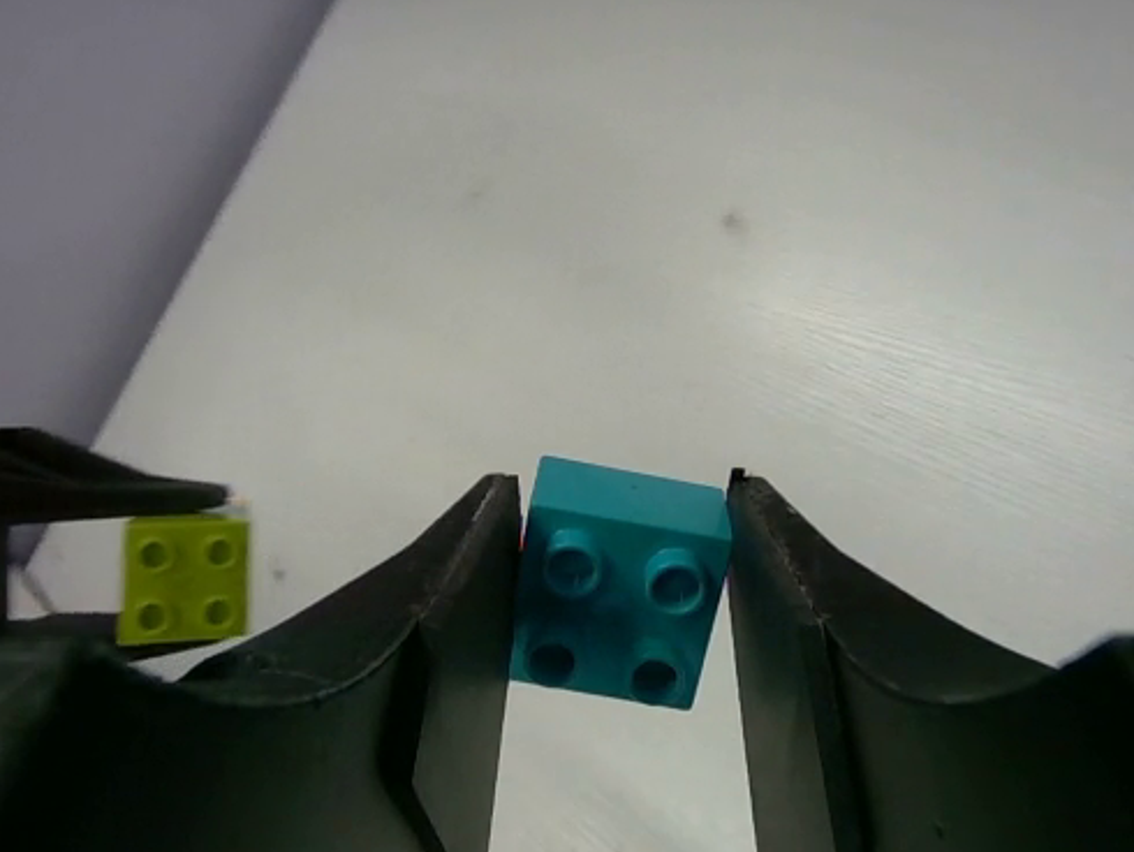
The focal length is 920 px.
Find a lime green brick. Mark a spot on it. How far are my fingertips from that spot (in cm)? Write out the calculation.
Where the fingertips would meet: pixel (621, 494), depth ≈ 14.9 cm
Lime green brick: pixel (183, 561), depth ≈ 22.5 cm
Ahead = object depth − fingertip depth = 22.5 − 14.9 = 7.6 cm
Right of the fingertips ≈ -10.9 cm
Down from the fingertips ≈ 2.7 cm
Distance = √(ahead² + right² + down²) = √(7.6² + (-10.9)² + 2.7²) = 13.6 cm
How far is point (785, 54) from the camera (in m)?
0.50
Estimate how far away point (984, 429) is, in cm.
37.6
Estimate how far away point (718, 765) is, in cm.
38.6
